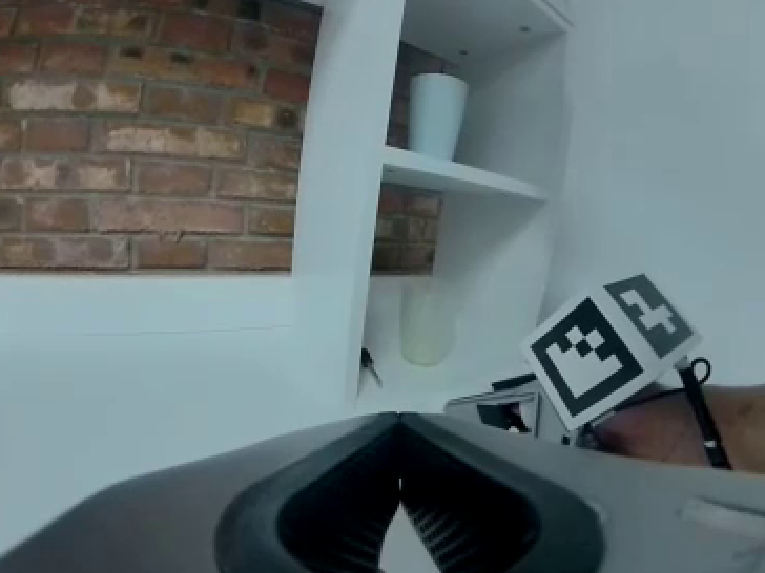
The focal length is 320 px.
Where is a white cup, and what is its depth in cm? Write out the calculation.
Position in the image: (438, 118)
Edges: (409, 114), (464, 119)
Size in pixels = sqrt((464 - 409)^2 + (119 - 114)^2) = 55 px
Physical size ≈ 7.1 cm
Distance from the camera = focal length * physical size / size in pixels = 320 * 7.1 / 55 = 41.3 cm
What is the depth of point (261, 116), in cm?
46.9
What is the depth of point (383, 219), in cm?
64.4
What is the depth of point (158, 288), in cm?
37.2
